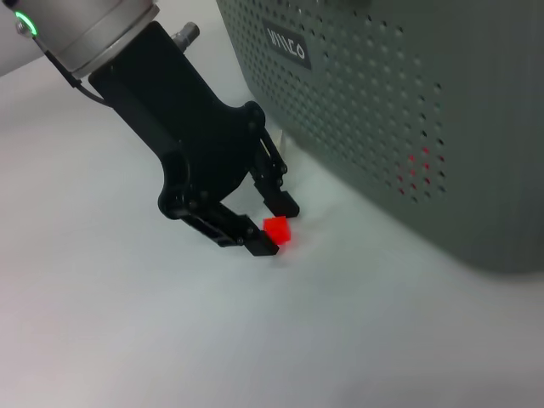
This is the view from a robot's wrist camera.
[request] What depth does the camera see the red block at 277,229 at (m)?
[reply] Around 0.341 m
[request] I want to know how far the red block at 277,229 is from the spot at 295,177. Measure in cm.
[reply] Around 6.5 cm
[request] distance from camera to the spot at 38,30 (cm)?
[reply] Around 23.1 cm
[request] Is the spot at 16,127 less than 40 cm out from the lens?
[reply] No
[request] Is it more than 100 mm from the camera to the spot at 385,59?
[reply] Yes
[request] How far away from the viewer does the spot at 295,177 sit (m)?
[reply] Around 0.392 m
